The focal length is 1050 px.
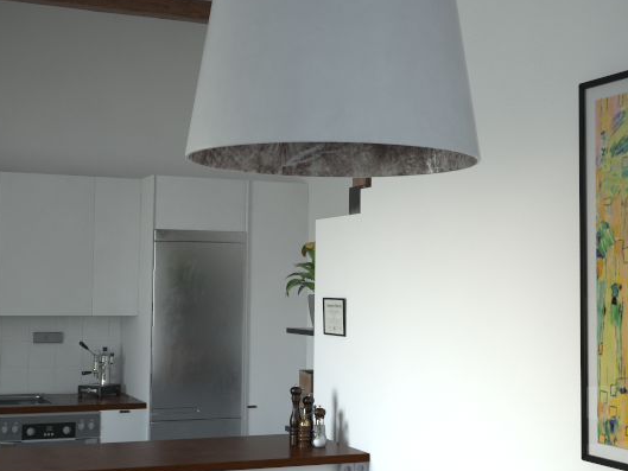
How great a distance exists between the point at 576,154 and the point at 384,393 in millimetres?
1639

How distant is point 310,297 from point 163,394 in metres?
1.56

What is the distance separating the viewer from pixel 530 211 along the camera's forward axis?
11.8 ft

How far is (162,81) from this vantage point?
7.58 m

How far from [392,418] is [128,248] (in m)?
2.99

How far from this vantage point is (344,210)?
660 cm

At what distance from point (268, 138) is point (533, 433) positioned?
1820 millimetres

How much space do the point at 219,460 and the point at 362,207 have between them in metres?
1.31

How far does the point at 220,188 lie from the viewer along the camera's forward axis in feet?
22.7

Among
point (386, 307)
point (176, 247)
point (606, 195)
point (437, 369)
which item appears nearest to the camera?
point (606, 195)

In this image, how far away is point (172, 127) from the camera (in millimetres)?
7592

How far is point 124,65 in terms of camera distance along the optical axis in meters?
7.47

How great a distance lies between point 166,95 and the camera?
758 cm

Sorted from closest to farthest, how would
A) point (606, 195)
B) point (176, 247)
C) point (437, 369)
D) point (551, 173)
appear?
point (606, 195)
point (551, 173)
point (437, 369)
point (176, 247)

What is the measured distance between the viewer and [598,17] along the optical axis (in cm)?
328

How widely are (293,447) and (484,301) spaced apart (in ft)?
4.69

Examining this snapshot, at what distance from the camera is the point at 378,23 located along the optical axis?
222 centimetres

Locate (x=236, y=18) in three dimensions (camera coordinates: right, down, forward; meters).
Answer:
(-0.17, -0.47, 2.30)

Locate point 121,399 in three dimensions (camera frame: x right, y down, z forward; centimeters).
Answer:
(-125, 106, 688)

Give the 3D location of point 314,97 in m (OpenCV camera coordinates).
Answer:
(0.00, -0.28, 2.17)

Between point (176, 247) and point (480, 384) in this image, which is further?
point (176, 247)

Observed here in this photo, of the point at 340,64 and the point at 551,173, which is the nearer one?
the point at 340,64

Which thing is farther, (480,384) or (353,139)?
(480,384)
